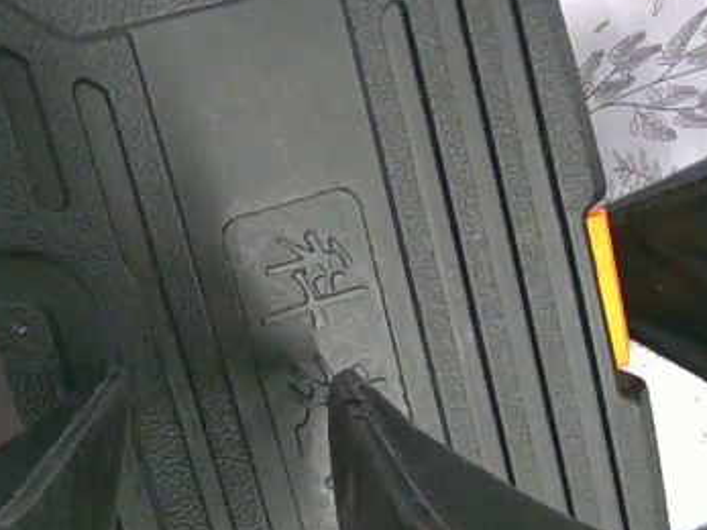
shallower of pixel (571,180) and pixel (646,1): Pixel (571,180)
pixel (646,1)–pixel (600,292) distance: 121 mm
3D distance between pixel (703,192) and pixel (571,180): 40 mm
